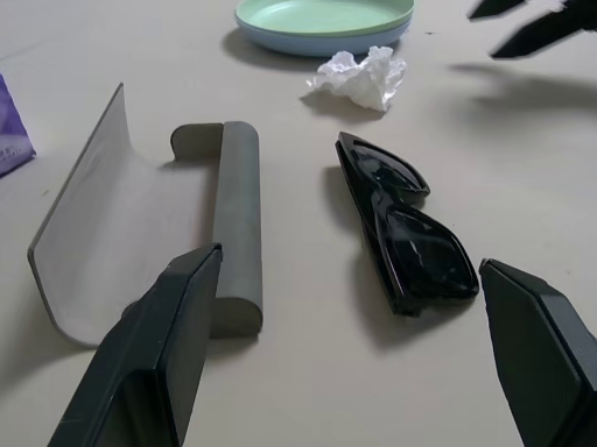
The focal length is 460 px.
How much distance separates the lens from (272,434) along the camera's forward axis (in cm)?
17.3

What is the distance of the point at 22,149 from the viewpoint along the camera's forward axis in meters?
0.314

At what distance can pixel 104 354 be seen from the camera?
0.082 metres

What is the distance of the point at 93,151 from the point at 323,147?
0.160 meters

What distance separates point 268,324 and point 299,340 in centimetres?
1.7

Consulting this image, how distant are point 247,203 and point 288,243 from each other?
33 mm

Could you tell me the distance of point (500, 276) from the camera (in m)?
0.113

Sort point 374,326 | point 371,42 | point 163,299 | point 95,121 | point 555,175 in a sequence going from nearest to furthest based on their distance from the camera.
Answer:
point 163,299
point 374,326
point 555,175
point 95,121
point 371,42

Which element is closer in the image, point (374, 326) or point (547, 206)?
point (374, 326)

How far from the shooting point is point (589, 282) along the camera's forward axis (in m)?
0.231

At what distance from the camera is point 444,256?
0.229 m

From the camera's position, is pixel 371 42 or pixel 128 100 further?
pixel 371 42

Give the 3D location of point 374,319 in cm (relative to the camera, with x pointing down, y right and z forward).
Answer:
(4.6, 3.6, 21.6)

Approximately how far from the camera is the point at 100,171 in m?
0.248

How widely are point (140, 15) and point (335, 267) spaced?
1.618ft

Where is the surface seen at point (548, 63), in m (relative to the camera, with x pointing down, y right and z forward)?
(-0.160, 0.250, 0.456)

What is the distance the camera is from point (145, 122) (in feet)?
1.209

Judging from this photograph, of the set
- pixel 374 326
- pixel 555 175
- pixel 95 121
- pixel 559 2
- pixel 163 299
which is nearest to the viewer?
pixel 163 299

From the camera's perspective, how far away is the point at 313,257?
0.248 meters

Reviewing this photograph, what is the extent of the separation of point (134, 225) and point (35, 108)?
0.196 meters

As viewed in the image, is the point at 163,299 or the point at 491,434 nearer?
the point at 163,299

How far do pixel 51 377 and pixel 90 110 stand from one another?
0.850ft

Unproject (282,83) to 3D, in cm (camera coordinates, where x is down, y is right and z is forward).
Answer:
(-12.8, -1.4, 42.5)
